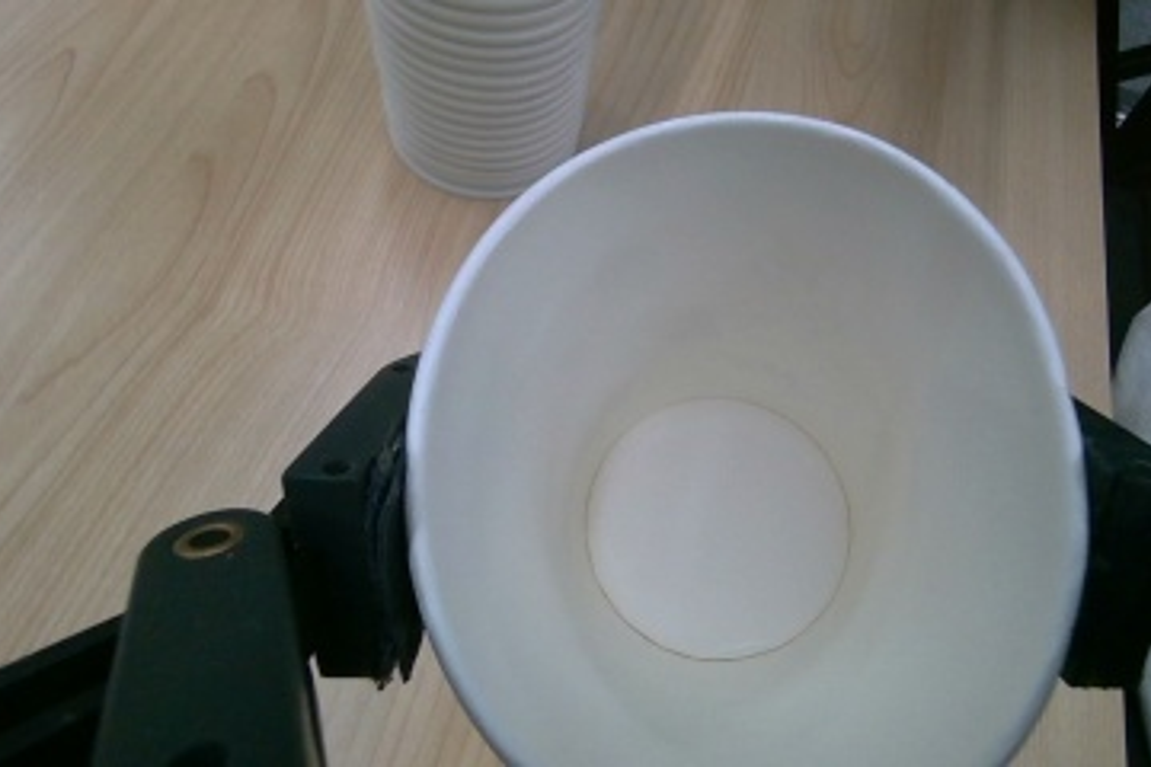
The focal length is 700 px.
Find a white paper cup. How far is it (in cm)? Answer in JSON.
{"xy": [484, 62], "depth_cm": 19.9}
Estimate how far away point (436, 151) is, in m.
0.236
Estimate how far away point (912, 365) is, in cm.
9.2
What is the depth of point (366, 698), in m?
0.186
